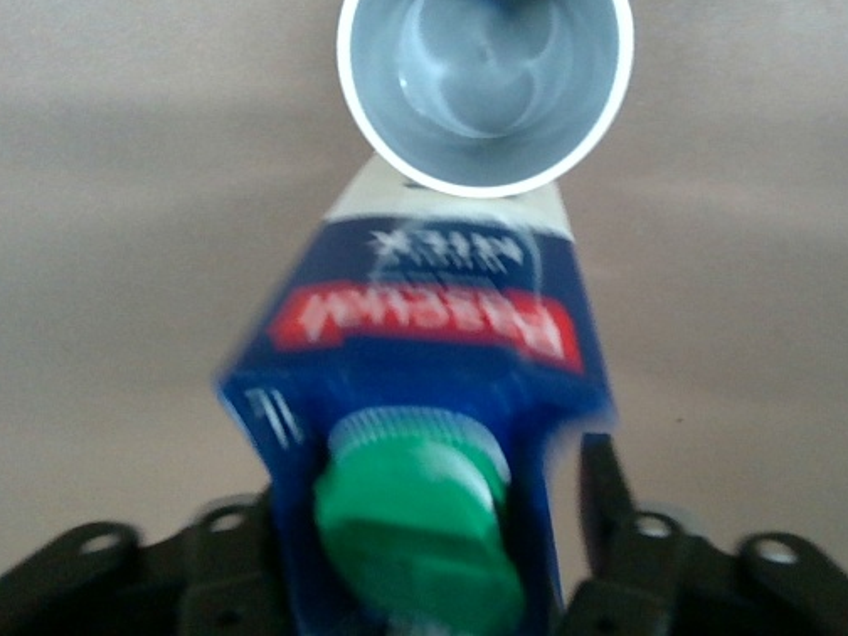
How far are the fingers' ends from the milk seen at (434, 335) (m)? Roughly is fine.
Around 0.06 m to the milk seen at (434, 335).
